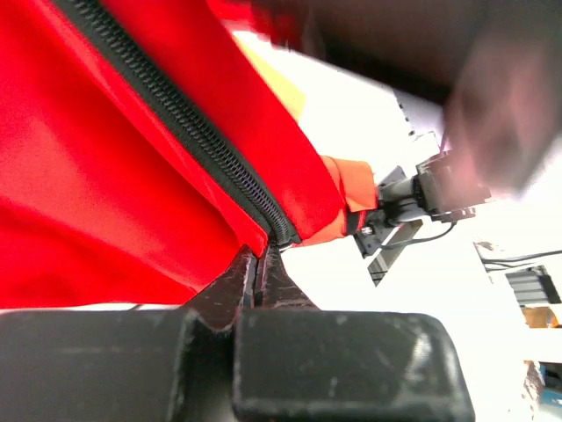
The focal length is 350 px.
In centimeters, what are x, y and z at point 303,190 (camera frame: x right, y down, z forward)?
(1.2, -1.0, 14.5)

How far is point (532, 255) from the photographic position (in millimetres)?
639

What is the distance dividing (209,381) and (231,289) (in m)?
0.040

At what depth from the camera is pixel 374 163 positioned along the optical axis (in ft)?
1.823

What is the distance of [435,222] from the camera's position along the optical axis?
0.631 metres

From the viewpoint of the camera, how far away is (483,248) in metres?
0.713

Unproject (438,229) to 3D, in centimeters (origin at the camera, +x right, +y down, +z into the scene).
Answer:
(30.4, 2.7, 63.6)

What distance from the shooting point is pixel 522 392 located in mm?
679

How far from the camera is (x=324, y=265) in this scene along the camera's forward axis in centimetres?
41.5

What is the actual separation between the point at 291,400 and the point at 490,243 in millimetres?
805

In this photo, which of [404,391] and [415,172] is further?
[415,172]

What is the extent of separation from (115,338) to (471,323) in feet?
2.400

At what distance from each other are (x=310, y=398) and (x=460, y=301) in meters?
0.697

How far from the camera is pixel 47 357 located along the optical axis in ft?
0.103

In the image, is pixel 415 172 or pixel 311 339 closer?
pixel 311 339

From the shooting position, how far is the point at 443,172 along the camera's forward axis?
0.429 meters

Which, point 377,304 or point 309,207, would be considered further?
point 377,304
